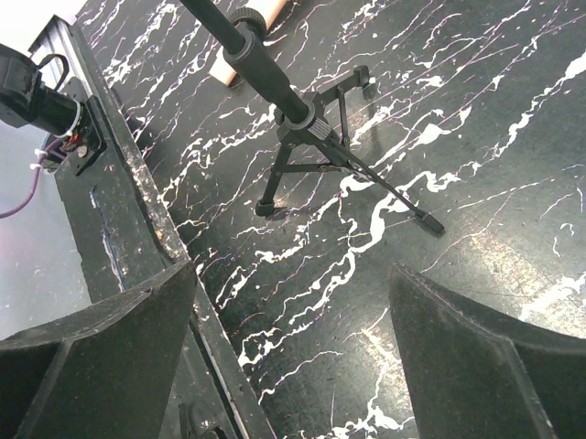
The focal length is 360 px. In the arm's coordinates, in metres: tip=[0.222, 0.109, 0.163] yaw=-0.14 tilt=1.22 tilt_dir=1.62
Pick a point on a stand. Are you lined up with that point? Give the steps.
Stand: at (302, 123)
Going straight down, the gripper lands at: (382, 302)
Offset right in the picture: about -0.020 m
Offset up in the picture: about 0.109 m
Picture right, in the arm's axes = (cos(yaw), sin(yaw)) = (cos(-0.14), sin(-0.14)) = (0.990, -0.140)
Picture up, in the arm's axes = (-sin(yaw), cos(yaw)) = (0.140, 0.990)
Move = offset right * picture right + offset up * picture up = -0.020 * (0.990, -0.140) + 0.109 * (0.140, 0.990) = (-0.005, 0.111) m
Goal = tip + move = (0.222, 0.109) + (-0.005, 0.111) = (0.217, 0.220) m
Length of the move = sqrt((-0.005)^2 + 0.111^2) = 0.111 m
Lined up (within 0.02 m)? 0.111 >= 0.02, so no
